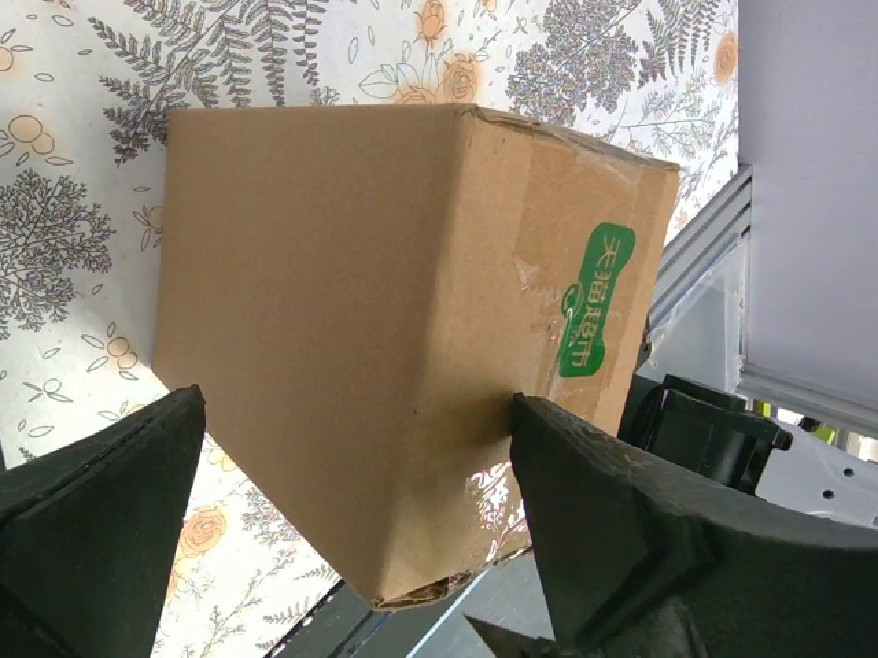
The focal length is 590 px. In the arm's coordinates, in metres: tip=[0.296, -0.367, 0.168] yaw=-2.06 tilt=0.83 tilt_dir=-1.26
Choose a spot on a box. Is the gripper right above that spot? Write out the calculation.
Box: pixel (412, 247)
Going straight down, the gripper lands at: (356, 409)
Offset right in the picture ≈ 0.003 m
Offset up in the picture ≈ 0.043 m
Picture right, in the arm's axes = (cos(yaw), sin(yaw)) = (cos(-2.06), sin(-2.06)) = (-0.470, -0.883)
Picture up, in the arm's axes = (-sin(yaw), cos(yaw)) = (0.883, -0.470)
Move = offset right * picture right + offset up * picture up = 0.003 * (-0.470, -0.883) + 0.043 * (0.883, -0.470) = (0.037, -0.023) m
Target = tip + move = (0.296, -0.367) + (0.037, -0.023) = (0.333, -0.390) m
Distance to move = sqrt(0.037^2 + (-0.023)^2) = 0.044 m
Lined up (within 0.02 m)? 0.044 >= 0.02, so no
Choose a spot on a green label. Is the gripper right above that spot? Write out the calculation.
Green label: pixel (615, 239)
Going straight down, the gripper lands at: (356, 409)
Offset right in the picture ≈ 0.066 m
Offset up in the picture ≈ 0.041 m
Picture right, in the arm's axes = (cos(yaw), sin(yaw)) = (cos(-2.06), sin(-2.06)) = (-0.470, -0.883)
Picture up, in the arm's axes = (-sin(yaw), cos(yaw)) = (0.883, -0.470)
Move = offset right * picture right + offset up * picture up = 0.066 * (-0.470, -0.883) + 0.041 * (0.883, -0.470) = (0.005, -0.078) m
Target = tip + move = (0.296, -0.367) + (0.005, -0.078) = (0.301, -0.445) m
Distance to move = sqrt(0.005^2 + (-0.078)^2) = 0.078 m
Lined up (within 0.02 m)? 0.078 >= 0.02, so no
